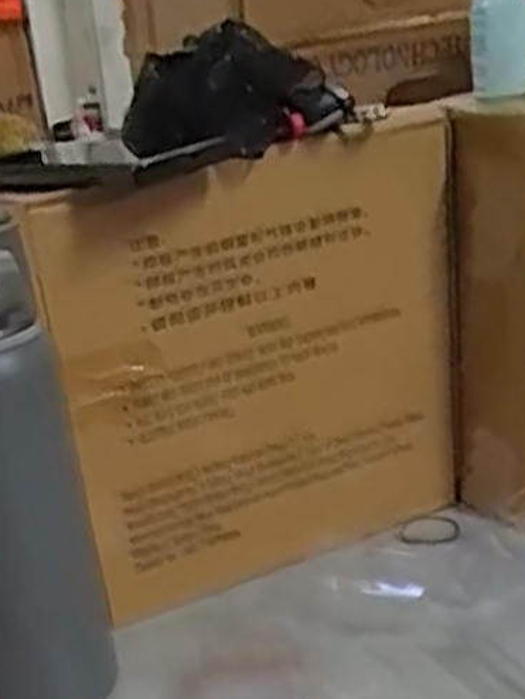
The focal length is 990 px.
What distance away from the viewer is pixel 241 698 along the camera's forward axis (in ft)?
1.690

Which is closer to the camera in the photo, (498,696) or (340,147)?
(498,696)

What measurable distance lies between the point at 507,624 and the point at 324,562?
132mm

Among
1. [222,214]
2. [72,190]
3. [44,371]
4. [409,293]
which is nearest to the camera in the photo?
[44,371]

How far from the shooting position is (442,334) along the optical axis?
2.285ft

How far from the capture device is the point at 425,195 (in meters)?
0.657

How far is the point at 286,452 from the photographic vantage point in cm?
65.3

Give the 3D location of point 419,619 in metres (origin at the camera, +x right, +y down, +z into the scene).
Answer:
(0.094, 0.161, 0.581)

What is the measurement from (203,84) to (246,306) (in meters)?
0.126

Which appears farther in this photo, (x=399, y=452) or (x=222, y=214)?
(x=399, y=452)

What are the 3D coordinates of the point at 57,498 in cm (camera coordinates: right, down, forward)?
(-11.4, 8.2, 53.6)

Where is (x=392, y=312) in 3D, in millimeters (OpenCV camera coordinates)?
(84, -22, 669)

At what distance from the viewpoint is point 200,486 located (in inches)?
24.61

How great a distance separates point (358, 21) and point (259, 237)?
1.034 feet

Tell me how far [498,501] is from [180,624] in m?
0.236

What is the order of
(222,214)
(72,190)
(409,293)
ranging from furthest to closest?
(409,293)
(222,214)
(72,190)

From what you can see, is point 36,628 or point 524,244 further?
point 524,244

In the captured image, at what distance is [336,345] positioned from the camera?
0.649 m

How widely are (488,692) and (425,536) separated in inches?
6.92

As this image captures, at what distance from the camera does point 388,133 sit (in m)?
0.631

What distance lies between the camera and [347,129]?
61.9cm

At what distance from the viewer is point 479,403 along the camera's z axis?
27.34 inches

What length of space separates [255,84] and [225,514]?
10.13 inches
